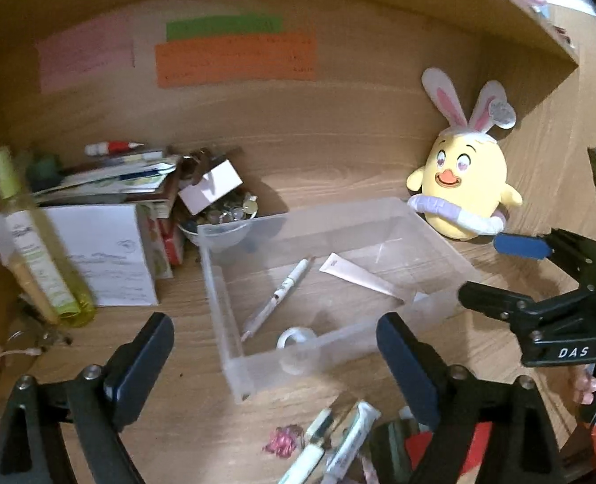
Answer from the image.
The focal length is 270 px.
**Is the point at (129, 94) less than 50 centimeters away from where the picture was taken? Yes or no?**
Yes

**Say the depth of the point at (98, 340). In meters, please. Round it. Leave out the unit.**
0.23

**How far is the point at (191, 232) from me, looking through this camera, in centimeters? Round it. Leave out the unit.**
30

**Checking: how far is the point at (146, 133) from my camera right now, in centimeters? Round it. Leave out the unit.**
30

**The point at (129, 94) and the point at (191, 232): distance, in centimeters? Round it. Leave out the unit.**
20

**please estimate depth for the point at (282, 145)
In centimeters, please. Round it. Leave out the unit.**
37

